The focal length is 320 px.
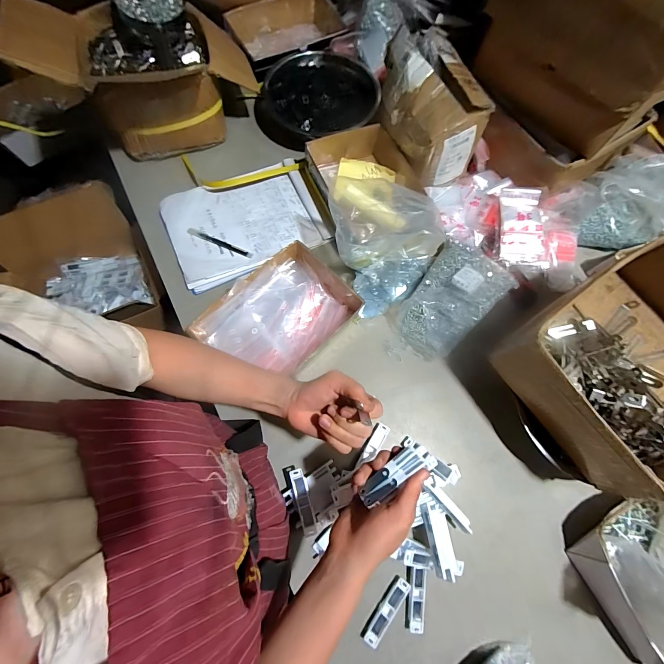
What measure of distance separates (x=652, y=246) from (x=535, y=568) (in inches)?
20.16

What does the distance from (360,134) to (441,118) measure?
0.173 meters

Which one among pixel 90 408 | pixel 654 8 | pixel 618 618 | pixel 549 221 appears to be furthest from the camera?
pixel 549 221

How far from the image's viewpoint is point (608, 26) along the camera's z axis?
0.433 metres

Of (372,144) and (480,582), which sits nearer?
(480,582)

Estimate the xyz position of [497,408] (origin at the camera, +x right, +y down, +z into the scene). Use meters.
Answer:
(0.313, 0.145, 0.604)

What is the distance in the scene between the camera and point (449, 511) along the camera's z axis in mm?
484

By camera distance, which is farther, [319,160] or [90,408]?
[319,160]

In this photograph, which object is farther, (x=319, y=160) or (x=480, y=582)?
(x=319, y=160)

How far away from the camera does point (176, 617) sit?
0.671 ft

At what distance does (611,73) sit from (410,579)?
792 millimetres

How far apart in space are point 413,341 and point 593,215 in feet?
1.440

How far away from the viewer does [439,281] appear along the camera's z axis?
1.893ft

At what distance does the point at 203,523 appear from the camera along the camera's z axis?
24.7 centimetres

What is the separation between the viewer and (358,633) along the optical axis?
469 millimetres

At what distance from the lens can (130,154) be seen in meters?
0.656

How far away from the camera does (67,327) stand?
277mm

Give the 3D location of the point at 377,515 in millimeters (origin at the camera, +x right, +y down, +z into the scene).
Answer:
(49, 197, 342)

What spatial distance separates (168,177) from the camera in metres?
0.703

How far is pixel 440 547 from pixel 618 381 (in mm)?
358

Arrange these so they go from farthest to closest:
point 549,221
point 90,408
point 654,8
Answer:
point 549,221 > point 654,8 > point 90,408

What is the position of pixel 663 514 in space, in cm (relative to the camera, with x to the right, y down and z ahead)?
(50.9, 28.1, 49.1)

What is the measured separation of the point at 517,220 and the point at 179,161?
2.316ft
